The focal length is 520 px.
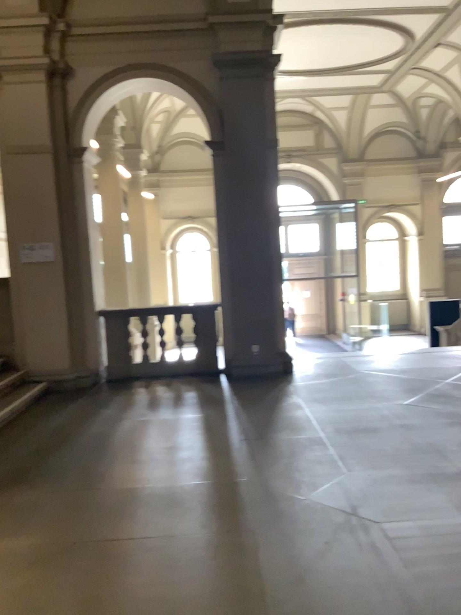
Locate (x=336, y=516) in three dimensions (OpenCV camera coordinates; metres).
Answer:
(0.64, 1.29, 3.08)

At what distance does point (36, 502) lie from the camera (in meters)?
3.49

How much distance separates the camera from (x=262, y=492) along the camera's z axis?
11.3ft

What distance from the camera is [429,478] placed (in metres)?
3.53

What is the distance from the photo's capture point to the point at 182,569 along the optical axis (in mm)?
2643

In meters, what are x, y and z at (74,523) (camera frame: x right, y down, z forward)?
(-0.95, 1.37, 3.17)

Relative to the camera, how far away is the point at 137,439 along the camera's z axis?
4633mm

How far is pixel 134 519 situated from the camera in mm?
3191

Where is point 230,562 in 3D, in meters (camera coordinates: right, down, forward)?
(0.01, 1.36, 2.69)

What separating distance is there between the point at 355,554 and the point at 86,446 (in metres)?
2.63

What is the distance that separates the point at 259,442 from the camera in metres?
4.41

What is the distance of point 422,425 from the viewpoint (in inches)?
179

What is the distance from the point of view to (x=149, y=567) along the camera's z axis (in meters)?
2.68

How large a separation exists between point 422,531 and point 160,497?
1652 mm
